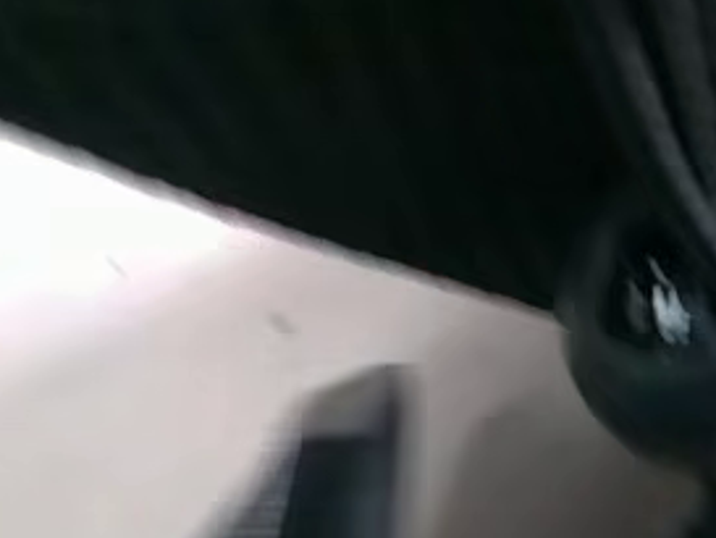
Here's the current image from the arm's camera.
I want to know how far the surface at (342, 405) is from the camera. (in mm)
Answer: 80
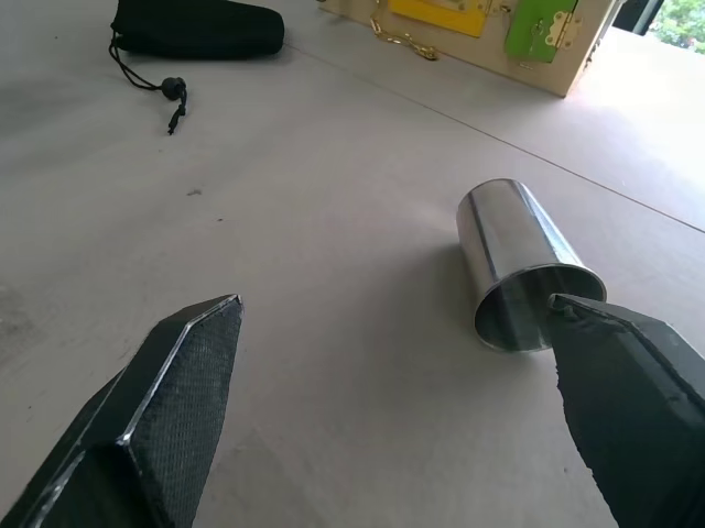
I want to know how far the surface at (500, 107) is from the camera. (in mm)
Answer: 386
